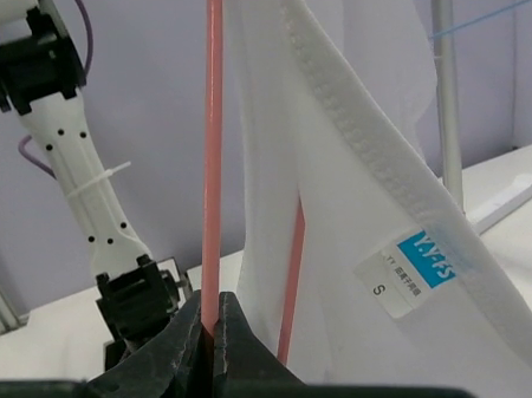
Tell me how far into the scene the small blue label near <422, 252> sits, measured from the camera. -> I'd say 166 mm.
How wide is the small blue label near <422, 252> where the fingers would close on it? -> Around 10 mm across.
